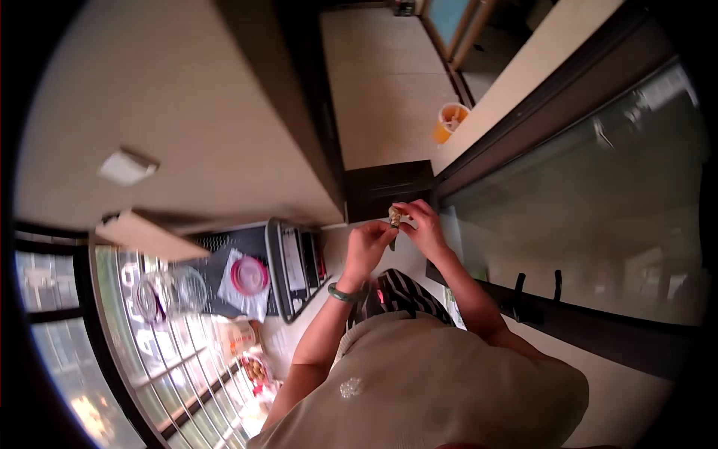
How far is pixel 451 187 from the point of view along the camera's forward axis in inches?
47.22

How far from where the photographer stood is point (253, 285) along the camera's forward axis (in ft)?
2.166

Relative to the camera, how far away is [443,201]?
1495 mm

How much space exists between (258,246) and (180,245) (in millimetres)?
358

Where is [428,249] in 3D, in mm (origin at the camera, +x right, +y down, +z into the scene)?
(123, 67, 442)

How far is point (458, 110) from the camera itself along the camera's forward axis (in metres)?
1.306

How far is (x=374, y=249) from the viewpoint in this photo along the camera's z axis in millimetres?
393

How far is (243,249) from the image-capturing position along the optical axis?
68.2 centimetres

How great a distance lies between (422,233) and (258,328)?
1458mm

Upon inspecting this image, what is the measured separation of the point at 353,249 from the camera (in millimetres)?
391

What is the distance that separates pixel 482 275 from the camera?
4.127ft

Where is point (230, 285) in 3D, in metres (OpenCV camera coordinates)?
(-0.468, 0.239, 0.668)

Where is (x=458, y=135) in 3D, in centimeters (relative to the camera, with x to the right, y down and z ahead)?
(48.2, -42.1, 108.0)

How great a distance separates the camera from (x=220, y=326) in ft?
3.357
